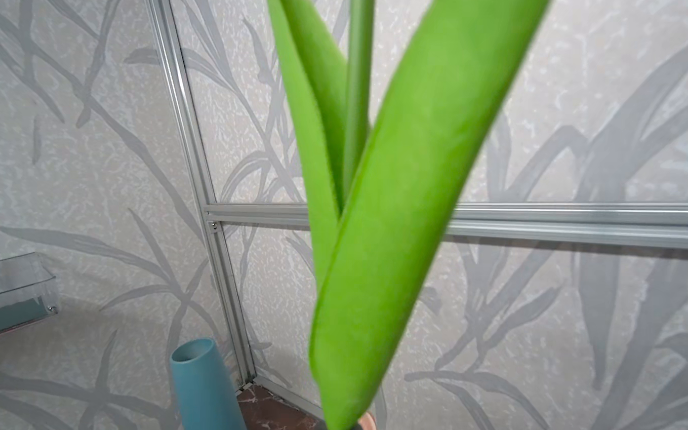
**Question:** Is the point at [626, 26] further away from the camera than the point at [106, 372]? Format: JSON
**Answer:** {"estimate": false}

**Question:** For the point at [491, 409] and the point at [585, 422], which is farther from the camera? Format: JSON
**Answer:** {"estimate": "point at [491, 409]"}

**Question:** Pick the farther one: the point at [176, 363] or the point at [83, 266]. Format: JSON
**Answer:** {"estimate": "point at [83, 266]"}

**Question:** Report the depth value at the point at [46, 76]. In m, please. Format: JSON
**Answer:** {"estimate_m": 0.562}

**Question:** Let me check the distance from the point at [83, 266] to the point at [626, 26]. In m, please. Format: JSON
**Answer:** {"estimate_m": 0.796}

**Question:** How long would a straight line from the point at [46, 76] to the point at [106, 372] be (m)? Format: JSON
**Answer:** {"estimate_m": 0.497}

